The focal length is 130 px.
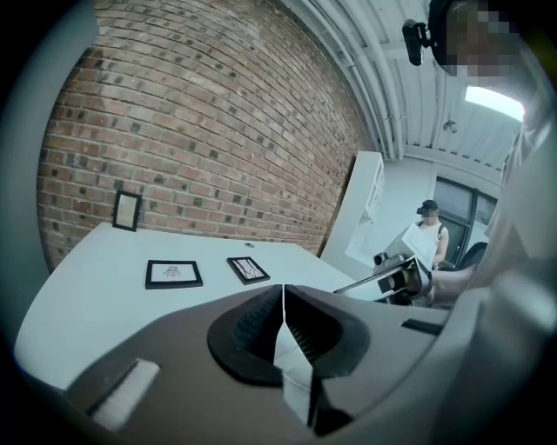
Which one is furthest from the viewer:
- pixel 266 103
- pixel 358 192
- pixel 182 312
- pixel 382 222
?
pixel 382 222

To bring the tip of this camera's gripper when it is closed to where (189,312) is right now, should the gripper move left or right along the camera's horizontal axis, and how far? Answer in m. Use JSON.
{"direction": "left", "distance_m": 0.058}

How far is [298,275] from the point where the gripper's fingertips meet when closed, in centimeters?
53.2

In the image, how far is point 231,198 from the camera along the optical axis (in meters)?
0.673

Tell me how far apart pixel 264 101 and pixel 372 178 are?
123.1 cm

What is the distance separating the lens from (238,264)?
19.25 inches

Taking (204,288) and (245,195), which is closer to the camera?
(204,288)

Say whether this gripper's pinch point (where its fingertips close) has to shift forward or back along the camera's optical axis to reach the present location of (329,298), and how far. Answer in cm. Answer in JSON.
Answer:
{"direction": "back", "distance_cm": 3.0}

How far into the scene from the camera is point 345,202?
1.345 metres

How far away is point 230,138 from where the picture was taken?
0.555 metres

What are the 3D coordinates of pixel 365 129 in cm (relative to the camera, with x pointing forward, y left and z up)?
(143.3, -120.1, 129.6)

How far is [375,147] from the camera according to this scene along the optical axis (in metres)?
1.868

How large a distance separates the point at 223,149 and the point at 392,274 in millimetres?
725

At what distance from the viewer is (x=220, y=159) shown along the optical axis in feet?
1.854

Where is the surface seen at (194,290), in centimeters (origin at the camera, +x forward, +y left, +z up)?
(29.4, 23.1, -18.8)

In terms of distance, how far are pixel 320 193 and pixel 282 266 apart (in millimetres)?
809

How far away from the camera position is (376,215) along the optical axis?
1.797m

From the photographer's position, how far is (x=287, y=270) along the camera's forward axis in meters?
0.602

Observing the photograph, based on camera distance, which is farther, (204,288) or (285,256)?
(285,256)

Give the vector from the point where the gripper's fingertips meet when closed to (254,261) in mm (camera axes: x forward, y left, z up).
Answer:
(449, 121, -123)

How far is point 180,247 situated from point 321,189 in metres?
1.125

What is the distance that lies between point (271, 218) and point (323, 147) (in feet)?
2.430

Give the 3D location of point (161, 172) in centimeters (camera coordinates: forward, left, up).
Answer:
(42.0, 49.5, 20.3)

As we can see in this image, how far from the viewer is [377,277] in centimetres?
14.4

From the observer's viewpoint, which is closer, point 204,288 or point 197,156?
point 204,288

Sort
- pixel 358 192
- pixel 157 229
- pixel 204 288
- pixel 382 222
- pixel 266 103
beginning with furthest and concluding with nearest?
1. pixel 382 222
2. pixel 358 192
3. pixel 266 103
4. pixel 157 229
5. pixel 204 288

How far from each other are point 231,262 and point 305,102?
3.564 feet
